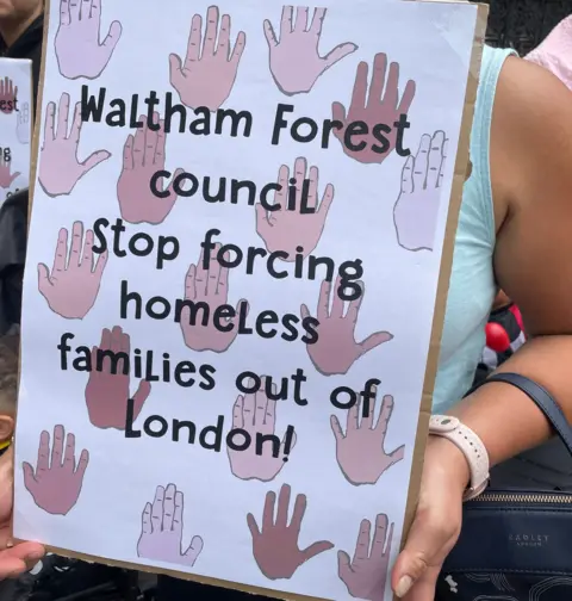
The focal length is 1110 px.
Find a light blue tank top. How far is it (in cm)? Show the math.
Location: (472, 254)
Opposite edges: (447, 408), (493, 50)
Apparent span = sqrt((493 - 447)^2 + (408 - 50)^2) = 361 px
Real span ≈ 30.4 cm
Distance = focal length * real span / apparent span = 1110 * 30.4 / 361 = 93.5 cm
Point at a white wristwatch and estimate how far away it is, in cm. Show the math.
Location: (466, 450)
Opposite edges: (443, 415), (485, 487)
Apparent span = sqrt((485 - 443)^2 + (487 - 415)^2) = 83 px
Real span ≈ 6.5 cm
Distance = focal length * real span / apparent span = 1110 * 6.5 / 83 = 86.9 cm
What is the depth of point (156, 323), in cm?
87.4
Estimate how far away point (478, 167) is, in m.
0.91
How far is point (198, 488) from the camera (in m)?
0.88
